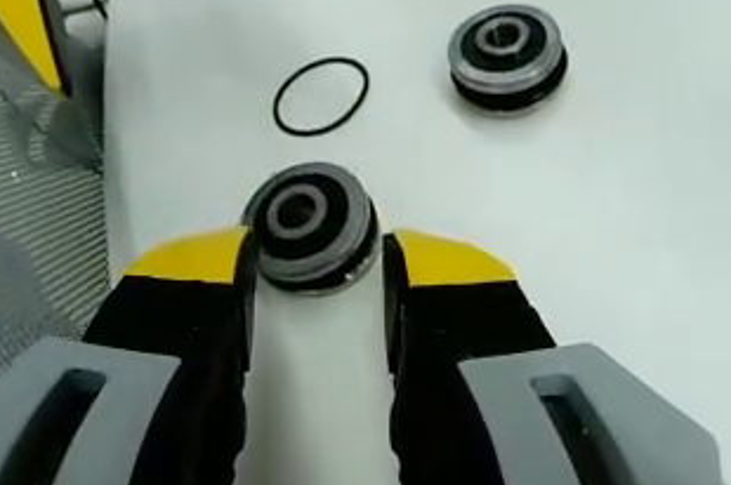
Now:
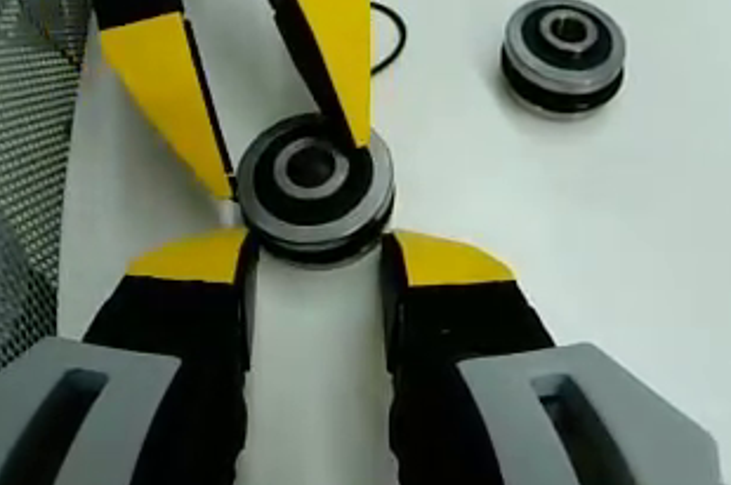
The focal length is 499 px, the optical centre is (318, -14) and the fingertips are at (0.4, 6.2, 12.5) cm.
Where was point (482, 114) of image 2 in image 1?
[443, 127]
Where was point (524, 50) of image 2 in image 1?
[466, 66]
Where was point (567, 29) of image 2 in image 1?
[501, 35]
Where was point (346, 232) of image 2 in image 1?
[334, 259]
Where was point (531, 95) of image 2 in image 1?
[483, 101]
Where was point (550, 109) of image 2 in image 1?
[503, 109]
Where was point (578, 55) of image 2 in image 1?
[518, 54]
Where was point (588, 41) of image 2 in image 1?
[522, 40]
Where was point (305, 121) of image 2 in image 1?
[289, 174]
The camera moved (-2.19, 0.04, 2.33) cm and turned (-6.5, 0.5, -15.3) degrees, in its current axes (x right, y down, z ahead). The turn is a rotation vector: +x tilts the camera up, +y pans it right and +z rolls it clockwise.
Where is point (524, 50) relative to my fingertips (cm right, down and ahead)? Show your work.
In image 1: (466, 66)
Lens distortion: too large to triangulate
Depth ≈ 14.4 cm
Right of the camera ≈ 6.4 cm
Down from the camera ≈ 2.0 cm
Offset = (right, down, depth) - fingertips = (6.4, 2.0, 14.4) - (0.4, 6.2, 12.5) = (6.0, -4.2, 1.9) cm
If I closed now, would that point be between the fingertips? no
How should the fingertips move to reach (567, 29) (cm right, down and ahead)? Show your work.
In image 1: (501, 35)
Lens distortion: too large to triangulate
Depth ≈ 14.8 cm
Right of the camera ≈ 8.1 cm
Down from the camera ≈ 1.4 cm
Offset = (right, down, depth) - fingertips = (8.1, 1.4, 14.8) - (0.4, 6.2, 12.5) = (7.7, -4.8, 2.3) cm
If I closed now, would that point be between the fingertips? no
